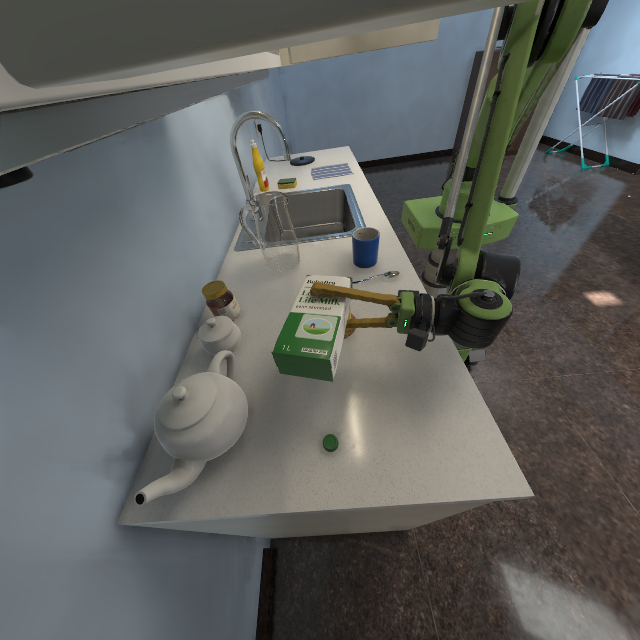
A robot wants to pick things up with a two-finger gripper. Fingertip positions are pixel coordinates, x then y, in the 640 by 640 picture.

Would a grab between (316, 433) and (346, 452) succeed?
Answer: Yes

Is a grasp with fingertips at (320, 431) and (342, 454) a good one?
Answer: Yes

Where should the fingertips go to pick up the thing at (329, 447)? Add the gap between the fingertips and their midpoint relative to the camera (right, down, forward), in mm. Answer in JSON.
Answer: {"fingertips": [[319, 433], [341, 453]], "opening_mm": 49, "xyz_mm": [18, 211, 415]}

